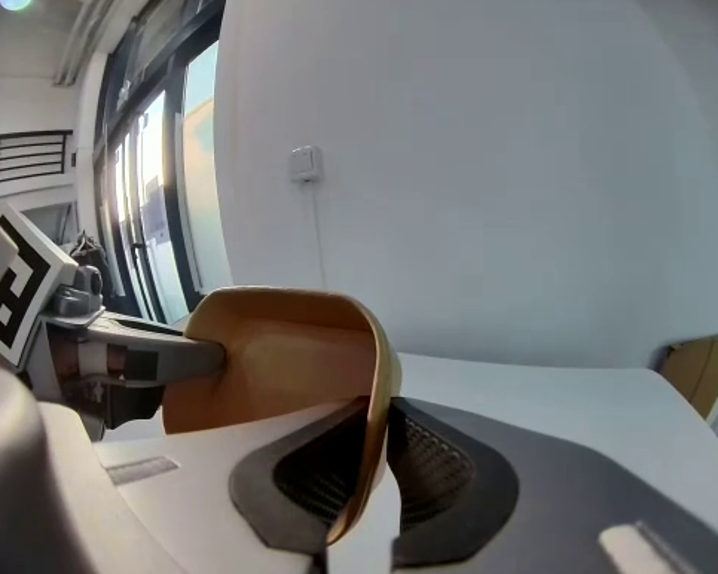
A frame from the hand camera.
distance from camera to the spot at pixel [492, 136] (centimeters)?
Its depth is about 38.1cm.
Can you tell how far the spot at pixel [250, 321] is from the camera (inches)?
It's roughly 6.7in from the lens.
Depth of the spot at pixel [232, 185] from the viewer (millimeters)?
Its depth is about 669mm.
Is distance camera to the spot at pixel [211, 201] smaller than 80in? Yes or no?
yes
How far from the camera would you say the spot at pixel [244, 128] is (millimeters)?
Roughly 600mm.
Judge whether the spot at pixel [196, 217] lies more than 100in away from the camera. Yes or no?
no
